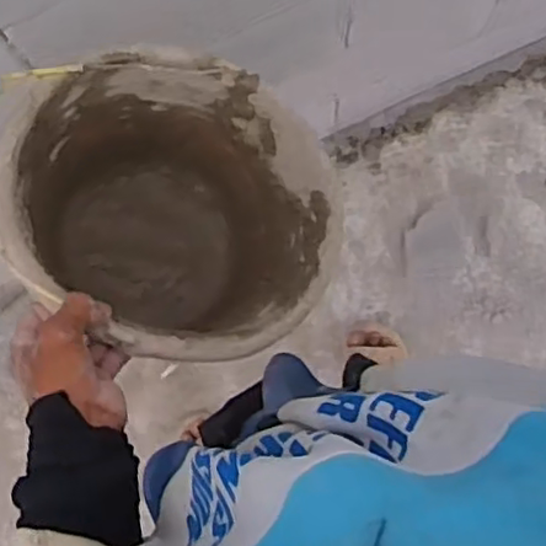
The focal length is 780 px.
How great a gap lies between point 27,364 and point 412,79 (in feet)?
3.101

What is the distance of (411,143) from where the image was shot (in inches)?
58.17

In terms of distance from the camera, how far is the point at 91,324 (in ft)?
1.889

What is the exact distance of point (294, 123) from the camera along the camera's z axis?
26.73 inches

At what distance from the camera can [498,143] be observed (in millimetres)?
1444

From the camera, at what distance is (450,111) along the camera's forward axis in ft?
4.864

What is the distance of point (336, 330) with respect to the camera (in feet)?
4.803

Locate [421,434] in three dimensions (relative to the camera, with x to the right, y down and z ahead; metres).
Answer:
(0.079, 0.086, 0.417)

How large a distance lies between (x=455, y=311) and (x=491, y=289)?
0.077 metres

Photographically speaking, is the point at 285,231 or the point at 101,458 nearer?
the point at 101,458

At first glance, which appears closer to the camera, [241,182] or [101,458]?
[101,458]

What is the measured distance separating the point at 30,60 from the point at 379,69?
2.034 feet

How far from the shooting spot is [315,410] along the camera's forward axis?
1.626 ft

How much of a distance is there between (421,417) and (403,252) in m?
1.040

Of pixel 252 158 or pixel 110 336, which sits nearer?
pixel 110 336

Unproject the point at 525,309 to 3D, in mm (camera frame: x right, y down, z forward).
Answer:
(462, 66, 1440)

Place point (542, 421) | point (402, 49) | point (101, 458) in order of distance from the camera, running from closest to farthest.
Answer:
point (542, 421), point (101, 458), point (402, 49)

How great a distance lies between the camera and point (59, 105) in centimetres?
64.4

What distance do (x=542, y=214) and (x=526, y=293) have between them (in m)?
0.149

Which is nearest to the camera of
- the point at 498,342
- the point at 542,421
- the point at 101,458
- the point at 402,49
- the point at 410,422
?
the point at 542,421

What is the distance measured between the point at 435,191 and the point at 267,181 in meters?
0.810

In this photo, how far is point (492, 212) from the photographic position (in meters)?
1.471

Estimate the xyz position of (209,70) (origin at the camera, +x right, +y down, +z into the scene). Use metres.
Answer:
(-0.054, -0.173, 0.671)
